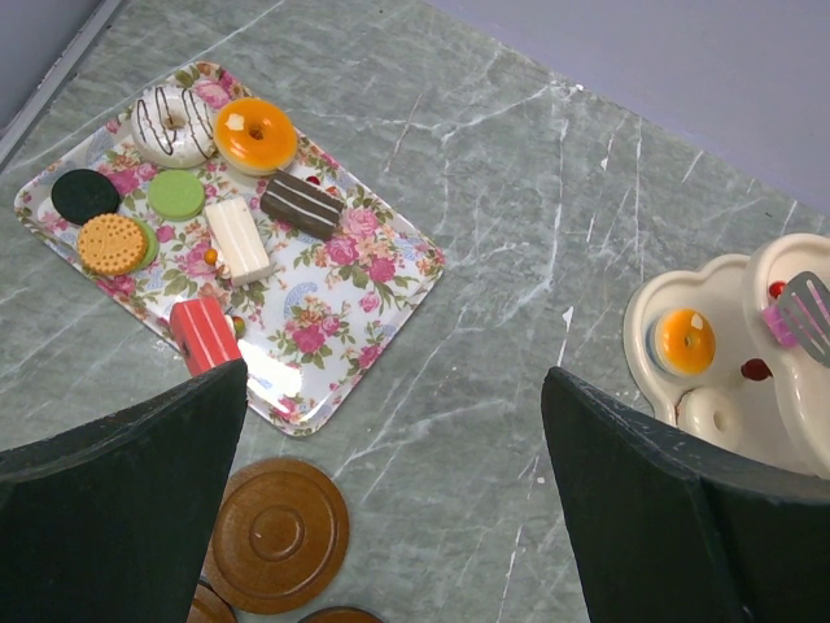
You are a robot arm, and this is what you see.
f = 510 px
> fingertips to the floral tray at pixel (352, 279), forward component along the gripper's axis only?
Estimated 9.1 inches.
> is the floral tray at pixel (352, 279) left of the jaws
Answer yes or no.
Yes.
